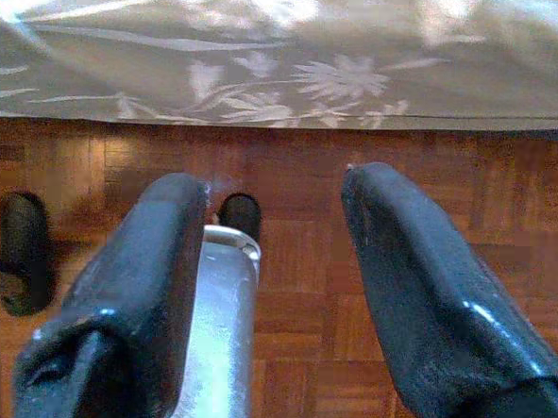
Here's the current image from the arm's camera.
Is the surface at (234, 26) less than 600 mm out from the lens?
yes
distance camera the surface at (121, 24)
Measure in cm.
24.7 cm or so.
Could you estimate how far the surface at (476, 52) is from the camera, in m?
Looks like 0.280 m.
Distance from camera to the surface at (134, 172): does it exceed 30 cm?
yes
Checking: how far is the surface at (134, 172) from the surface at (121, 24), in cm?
I get 42.7 cm.
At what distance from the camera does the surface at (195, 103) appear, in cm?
Its depth is about 38.0 cm.
